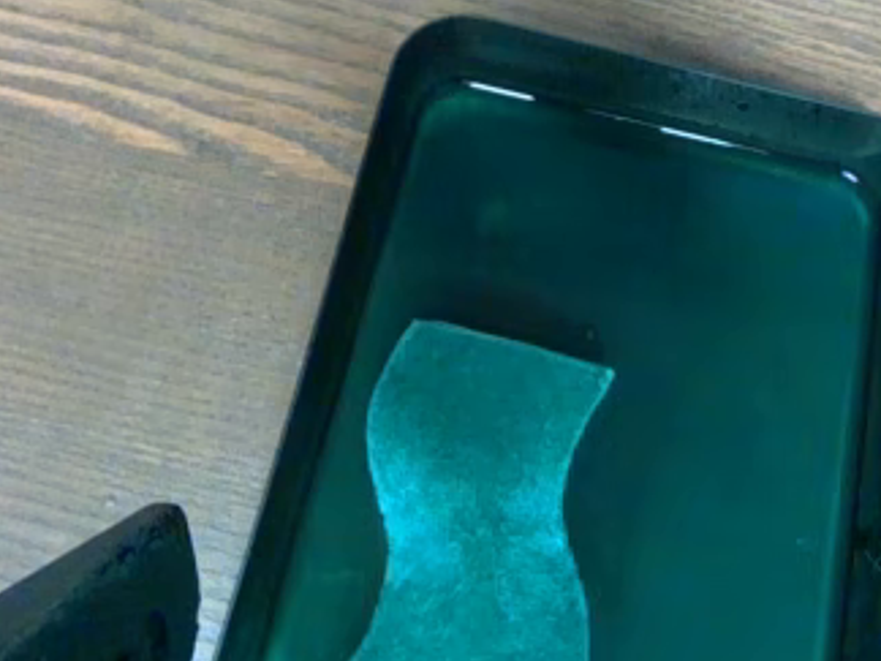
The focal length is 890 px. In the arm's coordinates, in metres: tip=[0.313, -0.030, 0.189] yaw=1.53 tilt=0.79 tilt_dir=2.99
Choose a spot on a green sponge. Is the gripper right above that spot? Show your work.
Green sponge: at (469, 529)
Going straight down, the gripper lands at: (469, 546)
Error right in the picture ≈ 0.000 m
Error up in the picture ≈ 0.005 m
Picture right, in the arm's axes = (cos(yaw), sin(yaw)) = (cos(1.53), sin(1.53)) = (0.041, 0.999)
Picture up, in the arm's axes = (-sin(yaw), cos(yaw)) = (-0.999, 0.041)
Move = error right * picture right + error up * picture up = 0.000 * (0.041, 0.999) + 0.005 * (-0.999, 0.041) = (-0.005, 0.000) m
New position = tip + move = (0.313, -0.030) + (-0.005, 0.000) = (0.308, -0.030) m
Length of the move = sqrt((-0.005)^2 + 0.000^2) = 0.005 m
Lined up (within 0.02 m)? 0.005 < 0.02, so yes
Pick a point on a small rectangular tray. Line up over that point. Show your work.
Small rectangular tray: at (757, 134)
Going straight down, the gripper lands at: (469, 546)
Error right in the picture ≈ 0.100 m
Error up in the picture ≈ 0.144 m
Picture right, in the arm's axes = (cos(yaw), sin(yaw)) = (cos(1.53), sin(1.53)) = (0.041, 0.999)
Picture up, in the arm's axes = (-sin(yaw), cos(yaw)) = (-0.999, 0.041)
Move = error right * picture right + error up * picture up = 0.100 * (0.041, 0.999) + 0.144 * (-0.999, 0.041) = (-0.140, 0.106) m
New position = tip + move = (0.313, -0.030) + (-0.140, 0.106) = (0.173, 0.076) m
Length of the move = sqrt((-0.140)^2 + 0.106^2) = 0.176 m
Lined up before moving (within 0.02 m)? 0.176 >= 0.02, so no
